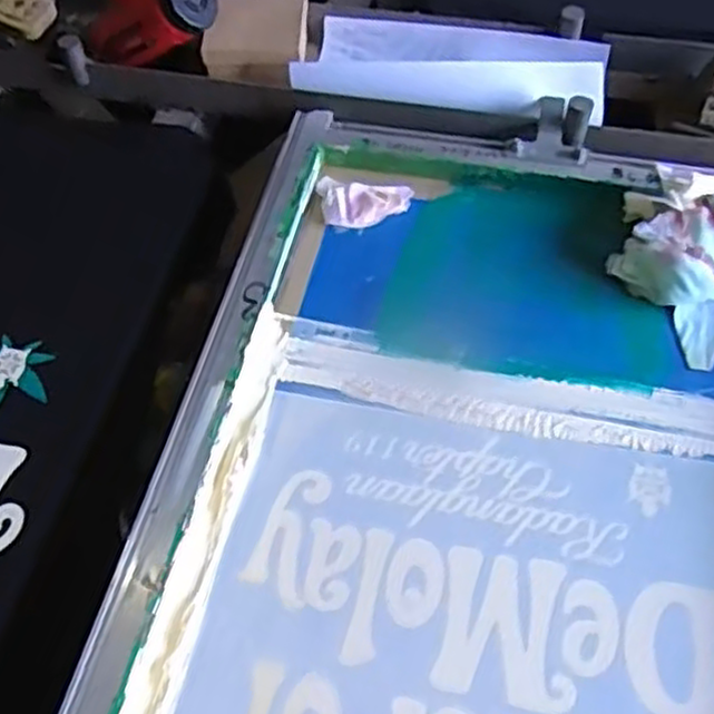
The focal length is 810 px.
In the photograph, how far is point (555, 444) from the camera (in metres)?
0.660

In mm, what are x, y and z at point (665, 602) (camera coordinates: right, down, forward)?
(222, 176, 586)

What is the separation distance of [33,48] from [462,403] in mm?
731

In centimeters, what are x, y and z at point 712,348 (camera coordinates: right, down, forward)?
(30.8, -0.8, 70.4)

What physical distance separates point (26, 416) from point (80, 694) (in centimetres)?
25.0

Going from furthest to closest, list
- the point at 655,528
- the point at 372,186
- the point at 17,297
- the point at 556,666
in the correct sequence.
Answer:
1. the point at 17,297
2. the point at 372,186
3. the point at 655,528
4. the point at 556,666

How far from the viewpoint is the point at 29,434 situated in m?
0.678

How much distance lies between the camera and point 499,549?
2.002 ft

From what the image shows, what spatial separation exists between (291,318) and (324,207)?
138 mm

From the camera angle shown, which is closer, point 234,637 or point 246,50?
point 234,637

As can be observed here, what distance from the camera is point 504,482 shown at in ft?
2.099

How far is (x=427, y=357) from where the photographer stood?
71.2 cm

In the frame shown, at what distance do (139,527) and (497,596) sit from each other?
26.8cm

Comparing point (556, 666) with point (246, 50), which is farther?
point (246, 50)

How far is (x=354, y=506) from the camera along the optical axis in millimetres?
634

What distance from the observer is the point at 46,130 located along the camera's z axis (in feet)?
3.566

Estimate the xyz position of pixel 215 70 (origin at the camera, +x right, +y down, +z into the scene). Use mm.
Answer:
(-161, -326, 916)

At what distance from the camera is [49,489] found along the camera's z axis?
0.645 m

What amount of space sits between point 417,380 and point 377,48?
0.480 m

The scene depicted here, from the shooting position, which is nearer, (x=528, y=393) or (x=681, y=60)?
(x=528, y=393)

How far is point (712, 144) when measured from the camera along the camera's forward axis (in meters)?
0.834

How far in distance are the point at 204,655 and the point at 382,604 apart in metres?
0.131

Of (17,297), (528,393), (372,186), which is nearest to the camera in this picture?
(528,393)
